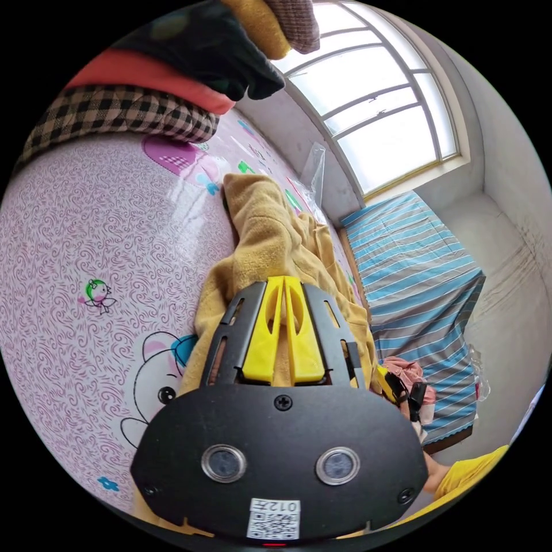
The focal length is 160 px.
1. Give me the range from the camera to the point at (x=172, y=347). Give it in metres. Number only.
0.101
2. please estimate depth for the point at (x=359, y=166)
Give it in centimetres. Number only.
139.6
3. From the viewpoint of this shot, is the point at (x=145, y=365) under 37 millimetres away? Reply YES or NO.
NO
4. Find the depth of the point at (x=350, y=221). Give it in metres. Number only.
1.684
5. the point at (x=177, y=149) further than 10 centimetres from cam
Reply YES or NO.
YES
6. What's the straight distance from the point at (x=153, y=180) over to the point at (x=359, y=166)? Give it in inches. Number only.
79.2
